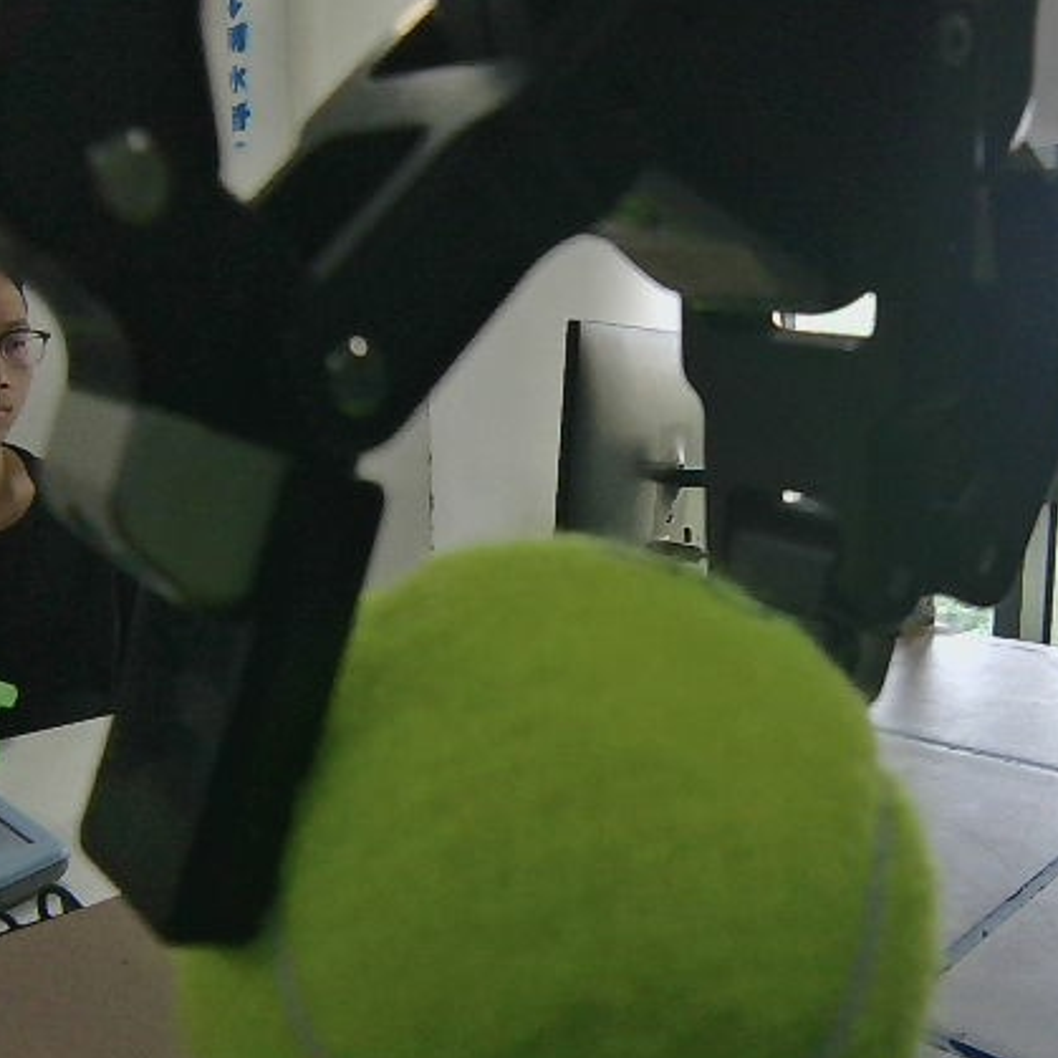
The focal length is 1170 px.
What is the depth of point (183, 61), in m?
0.094
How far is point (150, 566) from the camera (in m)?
0.108
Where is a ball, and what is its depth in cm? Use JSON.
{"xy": [599, 915], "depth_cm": 11.5}
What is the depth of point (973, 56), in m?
0.151
